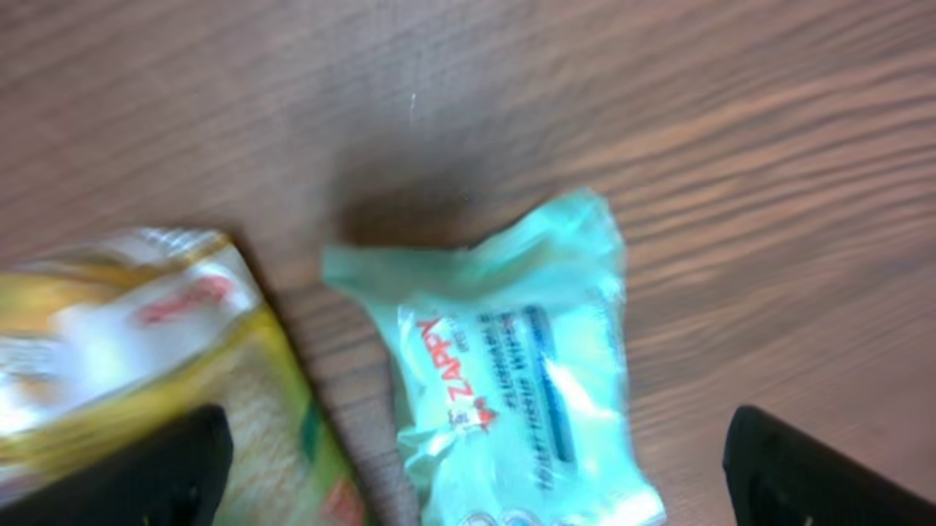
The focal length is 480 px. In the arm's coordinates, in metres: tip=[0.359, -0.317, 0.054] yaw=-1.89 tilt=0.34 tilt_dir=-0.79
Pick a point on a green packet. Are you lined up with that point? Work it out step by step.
Green packet: at (495, 313)
Where the gripper would land: (450, 380)
Offset right in the image: about 0.010 m
Offset up in the image: about 0.019 m
Image right, in the arm's axes = (cos(yaw), sin(yaw)) = (cos(-1.89), sin(-1.89)) = (-0.314, -0.949)
Image up, in the arm's axes = (-sin(yaw), cos(yaw)) = (0.949, -0.314)
Move = offset right * image right + offset up * image up = 0.010 * (-0.314, -0.949) + 0.019 * (0.949, -0.314) = (0.015, -0.015) m
New position = tip + move = (0.359, -0.317) + (0.015, -0.015) = (0.374, -0.332) m
Distance to move = sqrt(0.015^2 + (-0.015)^2) = 0.021 m
Lined up (within 0.02 m)? 0.021 >= 0.02, so no
